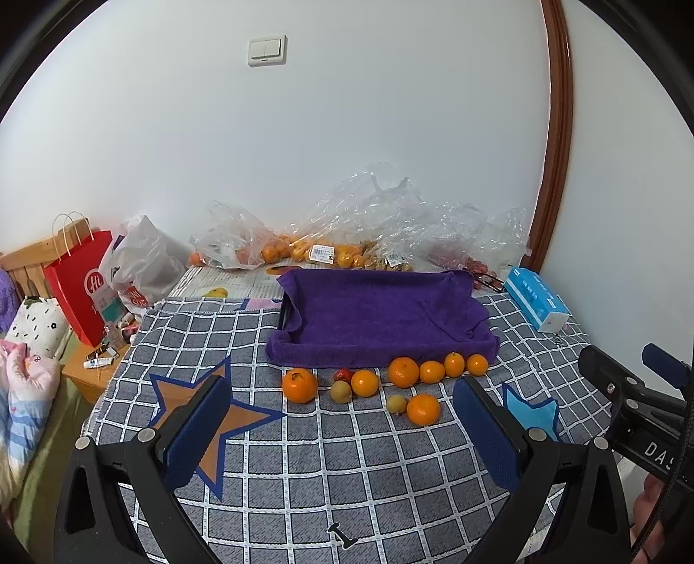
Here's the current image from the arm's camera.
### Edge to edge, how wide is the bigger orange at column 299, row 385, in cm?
4.3 centimetres

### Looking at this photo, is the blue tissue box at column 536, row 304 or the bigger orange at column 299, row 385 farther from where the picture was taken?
the blue tissue box

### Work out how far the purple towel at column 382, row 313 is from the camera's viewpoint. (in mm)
458 millimetres

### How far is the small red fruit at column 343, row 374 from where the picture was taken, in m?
0.325 metres

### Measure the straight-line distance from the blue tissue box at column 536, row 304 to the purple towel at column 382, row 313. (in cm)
32.1 centimetres

